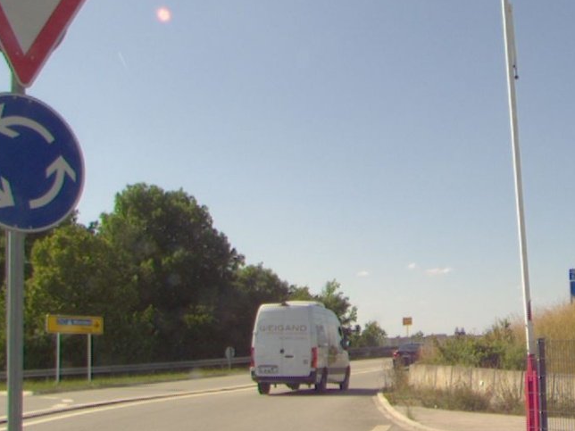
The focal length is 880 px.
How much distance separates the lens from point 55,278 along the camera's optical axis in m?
52.3

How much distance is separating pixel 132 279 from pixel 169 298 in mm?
10137

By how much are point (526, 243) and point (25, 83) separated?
24.5ft

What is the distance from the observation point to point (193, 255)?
223ft

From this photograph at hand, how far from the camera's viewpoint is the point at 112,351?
168 feet

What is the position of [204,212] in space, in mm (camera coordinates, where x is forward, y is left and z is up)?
(70741, 6024, 114)

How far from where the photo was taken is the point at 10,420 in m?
17.2

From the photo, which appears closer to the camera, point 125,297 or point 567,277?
point 125,297

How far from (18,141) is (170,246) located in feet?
211

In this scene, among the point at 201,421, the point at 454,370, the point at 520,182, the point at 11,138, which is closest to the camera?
the point at 11,138

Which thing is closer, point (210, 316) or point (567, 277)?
point (210, 316)

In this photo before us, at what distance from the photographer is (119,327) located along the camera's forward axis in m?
52.1

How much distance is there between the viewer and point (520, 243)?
10488mm

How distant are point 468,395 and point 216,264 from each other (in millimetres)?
53658

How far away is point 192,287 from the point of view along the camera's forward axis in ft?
219

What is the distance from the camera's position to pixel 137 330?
53800 millimetres

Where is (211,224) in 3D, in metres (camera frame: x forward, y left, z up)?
(72.11, 5.71, -0.75)

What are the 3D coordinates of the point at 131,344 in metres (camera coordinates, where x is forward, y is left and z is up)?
(51.94, 8.58, -7.14)

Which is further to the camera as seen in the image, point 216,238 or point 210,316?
point 216,238

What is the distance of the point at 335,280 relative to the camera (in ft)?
241

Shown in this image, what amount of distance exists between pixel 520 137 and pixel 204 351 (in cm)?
5316

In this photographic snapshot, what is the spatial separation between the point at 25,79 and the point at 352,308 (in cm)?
7029

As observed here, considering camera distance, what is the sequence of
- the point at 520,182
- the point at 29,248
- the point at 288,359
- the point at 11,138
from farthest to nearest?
the point at 29,248
the point at 288,359
the point at 520,182
the point at 11,138
